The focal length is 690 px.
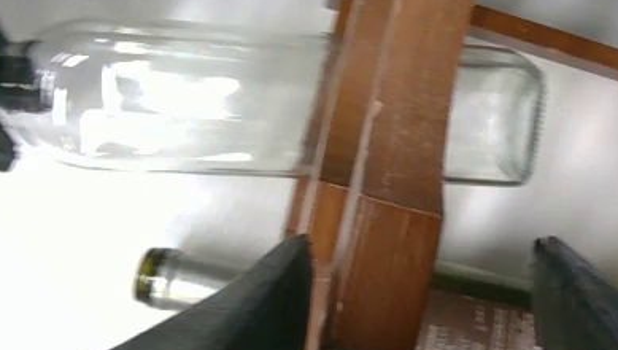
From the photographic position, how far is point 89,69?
0.270m

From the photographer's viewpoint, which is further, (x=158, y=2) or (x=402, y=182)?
(x=158, y=2)

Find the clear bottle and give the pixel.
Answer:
(172,99)

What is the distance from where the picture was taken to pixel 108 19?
372mm

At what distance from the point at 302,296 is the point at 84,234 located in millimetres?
268

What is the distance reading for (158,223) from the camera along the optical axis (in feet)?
1.228

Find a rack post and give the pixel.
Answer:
(410, 59)

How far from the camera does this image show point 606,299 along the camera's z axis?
0.097 m

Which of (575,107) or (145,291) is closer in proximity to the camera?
(145,291)

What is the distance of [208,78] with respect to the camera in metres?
0.278

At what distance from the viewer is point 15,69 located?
0.915ft

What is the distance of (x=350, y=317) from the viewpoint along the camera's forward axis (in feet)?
0.393

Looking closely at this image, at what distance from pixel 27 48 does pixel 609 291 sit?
244 mm

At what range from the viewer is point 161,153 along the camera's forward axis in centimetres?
28.6

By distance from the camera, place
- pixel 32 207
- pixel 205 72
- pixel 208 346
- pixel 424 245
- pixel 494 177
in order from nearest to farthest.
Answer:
1. pixel 208 346
2. pixel 424 245
3. pixel 205 72
4. pixel 494 177
5. pixel 32 207

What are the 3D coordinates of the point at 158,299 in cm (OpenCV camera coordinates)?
(-6.8, 5.8, 33.6)

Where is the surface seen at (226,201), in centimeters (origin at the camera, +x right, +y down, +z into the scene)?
(-4.2, 1.4, 37.6)

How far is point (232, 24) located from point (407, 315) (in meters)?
0.283

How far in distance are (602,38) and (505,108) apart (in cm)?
13.4
